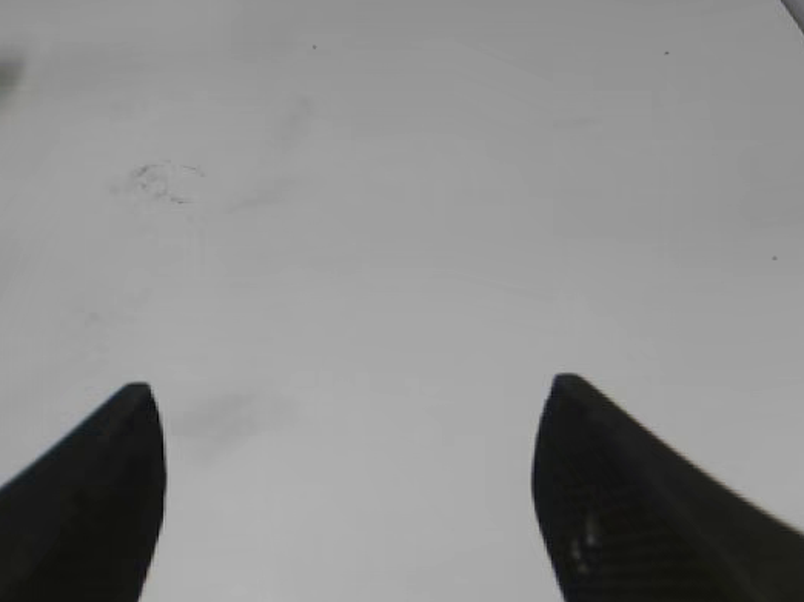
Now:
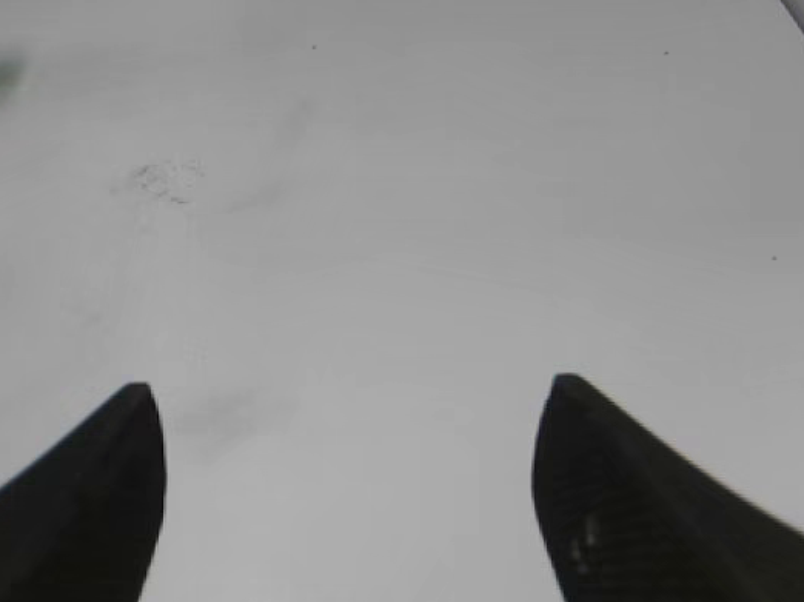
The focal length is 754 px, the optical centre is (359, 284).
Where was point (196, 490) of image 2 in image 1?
[195, 490]
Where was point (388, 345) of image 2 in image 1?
[387, 346]
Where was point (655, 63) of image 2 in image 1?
[654, 63]
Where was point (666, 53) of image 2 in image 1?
[665, 52]
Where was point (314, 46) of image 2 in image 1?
[314, 46]
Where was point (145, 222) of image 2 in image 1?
[144, 222]
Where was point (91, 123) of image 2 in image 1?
[91, 124]
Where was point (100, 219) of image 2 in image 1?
[100, 219]
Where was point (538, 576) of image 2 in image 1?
[536, 577]
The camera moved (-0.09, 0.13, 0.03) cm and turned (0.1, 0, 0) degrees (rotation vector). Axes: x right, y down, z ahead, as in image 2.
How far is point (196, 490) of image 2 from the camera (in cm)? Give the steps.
Match in image 1: (195, 490)
Lens distortion: small
Without the rotation = (195, 490) rotated by (-0.1, 0, 0) degrees = (195, 491)
Parallax in x = 195 - 196 = -1 px, too small to triangulate
Depth by eye ≈ 35.5 cm
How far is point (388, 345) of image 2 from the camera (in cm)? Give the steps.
Match in image 1: (387, 346)
Lens distortion: small
Without the rotation = (387, 346) rotated by (-0.1, 0, 0) degrees = (387, 347)
Parallax in y = 347 - 345 = 2 px, too small to triangulate
Depth by eye ≈ 38.7 cm
